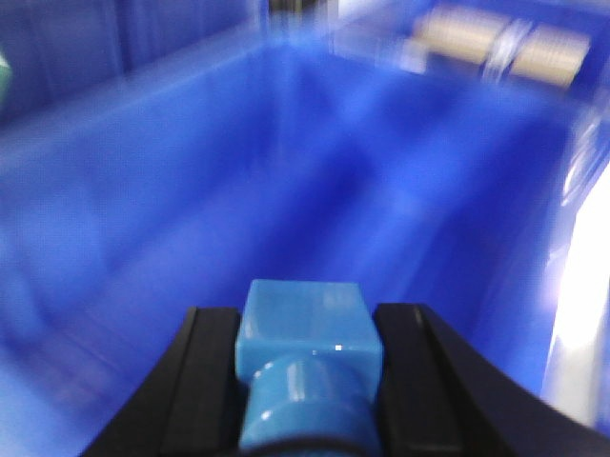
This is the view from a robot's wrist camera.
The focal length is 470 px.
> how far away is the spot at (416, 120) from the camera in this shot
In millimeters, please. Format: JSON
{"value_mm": 512}
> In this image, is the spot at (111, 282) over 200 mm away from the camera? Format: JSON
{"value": true}
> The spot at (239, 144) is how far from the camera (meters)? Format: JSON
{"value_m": 0.492}
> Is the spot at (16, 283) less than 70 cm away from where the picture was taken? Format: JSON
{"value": true}
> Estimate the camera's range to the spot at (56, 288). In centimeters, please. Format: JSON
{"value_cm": 36.0}
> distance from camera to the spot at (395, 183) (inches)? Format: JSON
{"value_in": 20.8}
